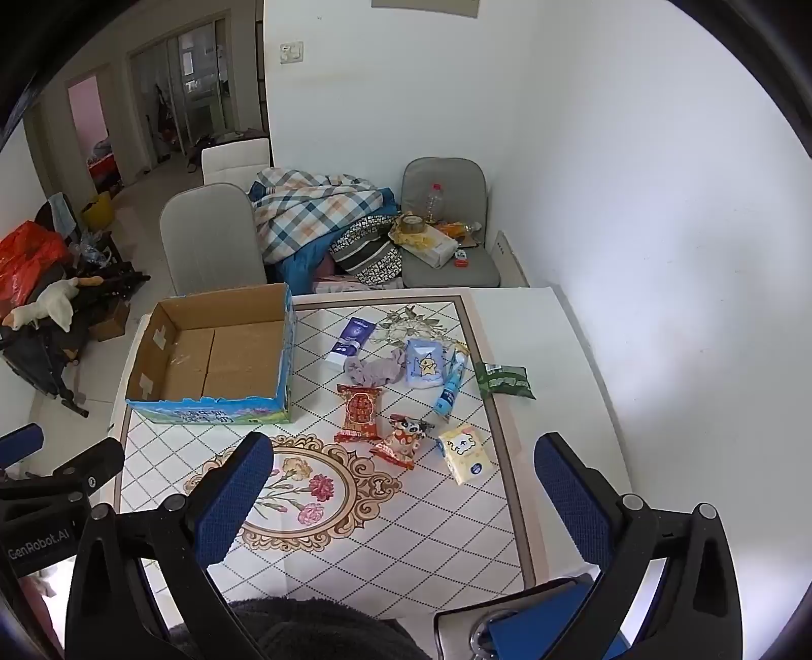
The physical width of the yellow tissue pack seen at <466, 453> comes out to 6.7 cm.
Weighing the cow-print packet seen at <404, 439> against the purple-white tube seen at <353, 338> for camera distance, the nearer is the cow-print packet.
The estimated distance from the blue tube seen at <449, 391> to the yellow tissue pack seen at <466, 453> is 12.5 cm.
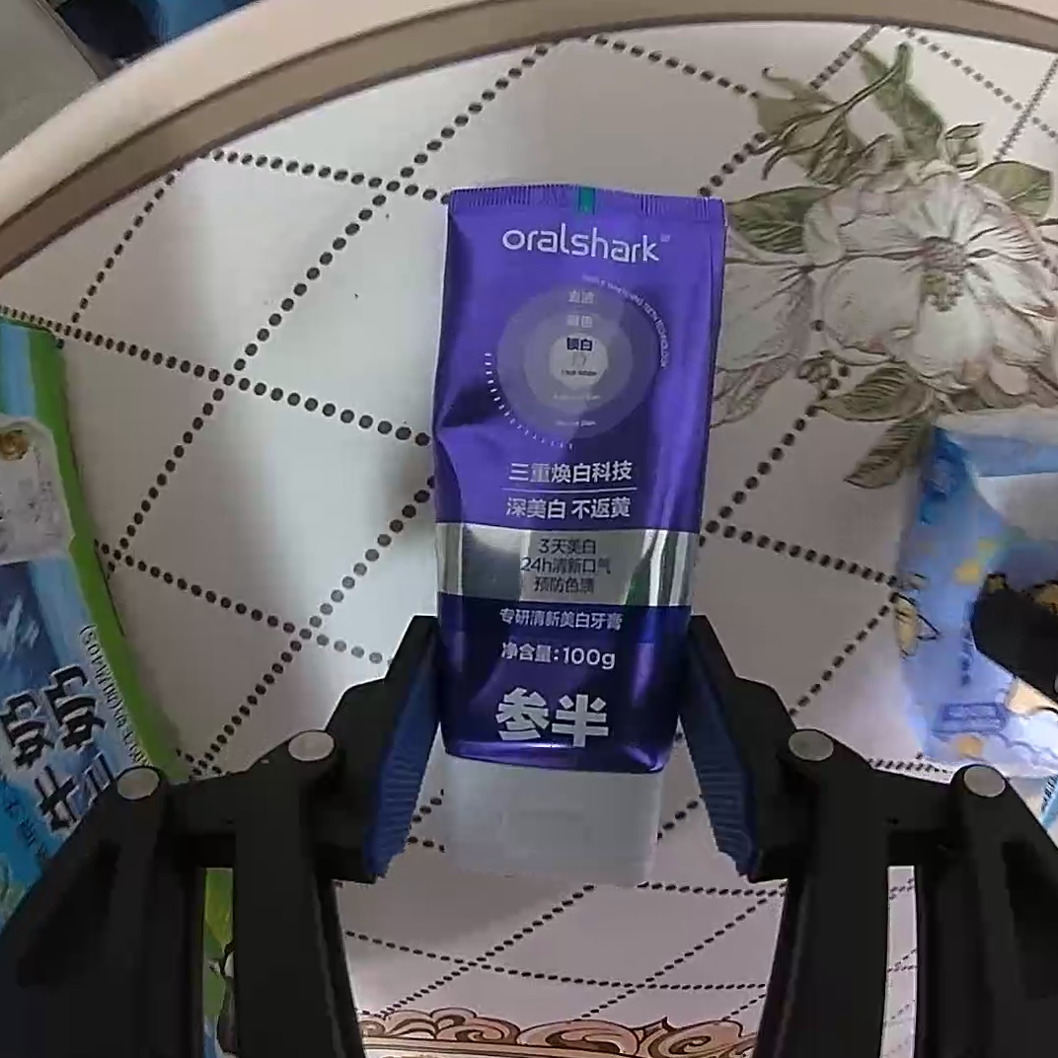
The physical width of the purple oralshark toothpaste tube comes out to 4.4 cm.
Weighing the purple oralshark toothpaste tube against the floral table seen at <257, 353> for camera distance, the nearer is the purple oralshark toothpaste tube.
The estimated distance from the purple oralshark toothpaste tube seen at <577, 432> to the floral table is 7.3 cm.
